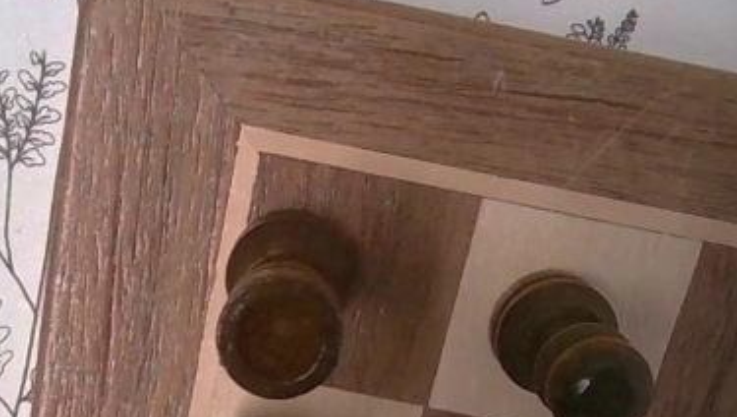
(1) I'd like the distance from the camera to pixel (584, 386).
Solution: 9.4 centimetres.
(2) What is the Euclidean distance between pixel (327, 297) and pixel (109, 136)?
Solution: 4.4 centimetres.
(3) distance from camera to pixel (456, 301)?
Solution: 11.8 centimetres.
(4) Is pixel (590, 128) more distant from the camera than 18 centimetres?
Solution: No.
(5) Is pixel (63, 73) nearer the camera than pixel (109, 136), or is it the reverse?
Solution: Pixel (109, 136).
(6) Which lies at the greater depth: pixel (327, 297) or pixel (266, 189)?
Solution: Pixel (266, 189).
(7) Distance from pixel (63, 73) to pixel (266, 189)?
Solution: 4.4 centimetres.
